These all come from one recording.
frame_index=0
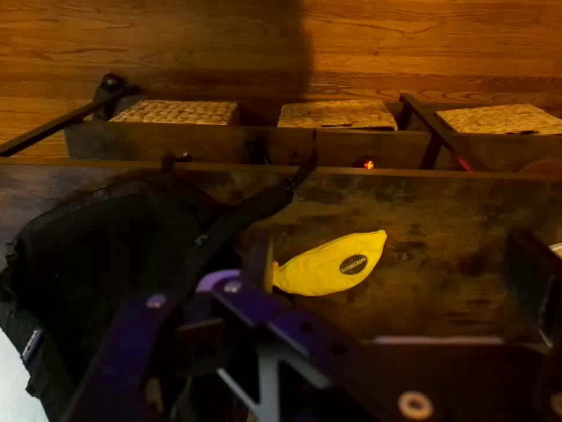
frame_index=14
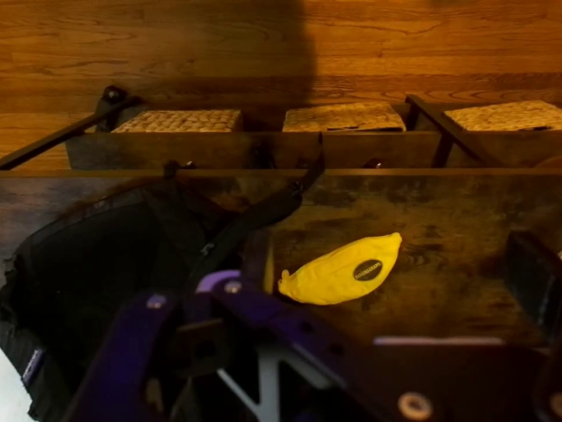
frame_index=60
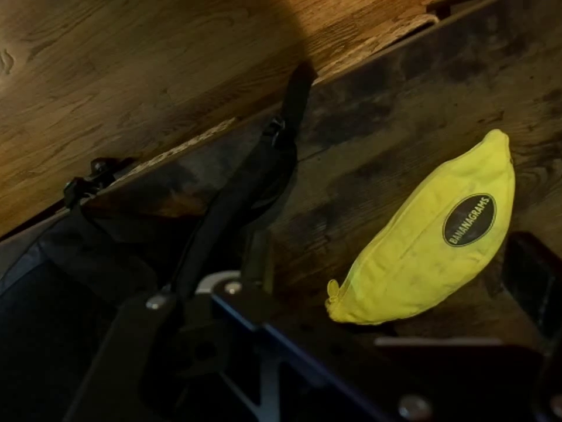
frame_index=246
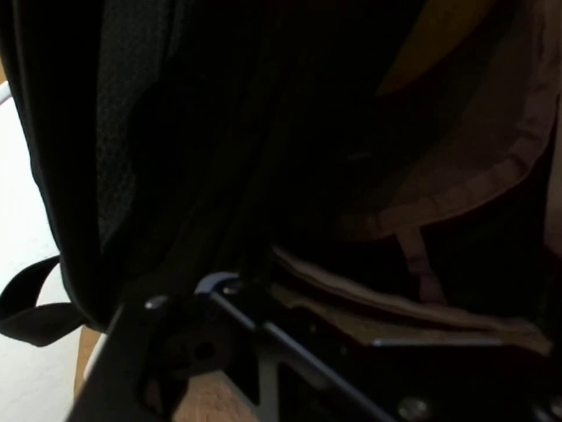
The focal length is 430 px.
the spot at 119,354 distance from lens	9 cm
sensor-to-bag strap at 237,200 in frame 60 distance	34 cm
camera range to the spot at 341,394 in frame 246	8 cm
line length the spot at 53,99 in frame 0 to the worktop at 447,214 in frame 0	133 cm
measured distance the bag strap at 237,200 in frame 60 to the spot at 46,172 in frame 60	109 cm
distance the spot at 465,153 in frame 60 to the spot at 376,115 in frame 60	8 cm
